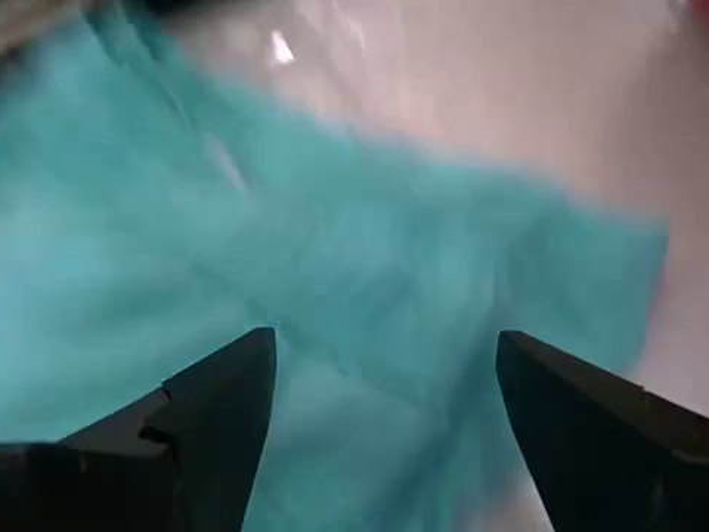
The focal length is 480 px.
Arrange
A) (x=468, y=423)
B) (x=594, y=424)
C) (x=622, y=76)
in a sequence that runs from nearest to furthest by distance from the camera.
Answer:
(x=594, y=424)
(x=468, y=423)
(x=622, y=76)

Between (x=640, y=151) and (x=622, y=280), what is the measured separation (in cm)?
6.4

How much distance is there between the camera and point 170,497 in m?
0.056

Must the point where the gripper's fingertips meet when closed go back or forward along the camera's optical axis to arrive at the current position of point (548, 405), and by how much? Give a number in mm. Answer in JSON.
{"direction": "back", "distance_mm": 24}

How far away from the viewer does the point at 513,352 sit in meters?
0.099

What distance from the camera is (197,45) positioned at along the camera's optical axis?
0.334 meters

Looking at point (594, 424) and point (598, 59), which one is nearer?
point (594, 424)

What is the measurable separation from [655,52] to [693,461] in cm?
24.1

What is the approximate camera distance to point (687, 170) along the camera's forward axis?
196 mm

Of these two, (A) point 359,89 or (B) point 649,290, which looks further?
(A) point 359,89

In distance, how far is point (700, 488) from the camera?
55mm

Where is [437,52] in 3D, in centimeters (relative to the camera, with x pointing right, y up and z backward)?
(4.7, 12.1, -27.3)

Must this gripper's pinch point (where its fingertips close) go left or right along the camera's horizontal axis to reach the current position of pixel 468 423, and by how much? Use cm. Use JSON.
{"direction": "right", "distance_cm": 3.1}

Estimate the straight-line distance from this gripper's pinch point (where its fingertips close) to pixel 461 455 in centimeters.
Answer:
7.2

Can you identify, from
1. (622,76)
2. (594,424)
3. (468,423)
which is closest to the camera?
(594,424)

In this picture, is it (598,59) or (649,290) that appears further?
(598,59)

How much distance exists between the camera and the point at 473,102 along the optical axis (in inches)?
9.62

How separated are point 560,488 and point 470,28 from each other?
0.263 meters

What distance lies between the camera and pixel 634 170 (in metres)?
0.202

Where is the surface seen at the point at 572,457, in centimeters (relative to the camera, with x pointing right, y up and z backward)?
(3.5, -3.1, -7.8)

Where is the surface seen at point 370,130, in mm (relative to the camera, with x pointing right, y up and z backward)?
(8, 70, -249)

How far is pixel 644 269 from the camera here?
0.179m

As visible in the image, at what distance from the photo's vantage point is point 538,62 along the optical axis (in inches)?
9.79

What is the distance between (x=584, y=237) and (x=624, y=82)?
0.091 metres

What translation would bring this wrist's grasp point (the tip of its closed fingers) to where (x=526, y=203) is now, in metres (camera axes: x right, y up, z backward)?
(0.065, 0.045, -0.095)

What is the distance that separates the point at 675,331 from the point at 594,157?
0.082 meters

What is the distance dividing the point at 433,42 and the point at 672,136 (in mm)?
137
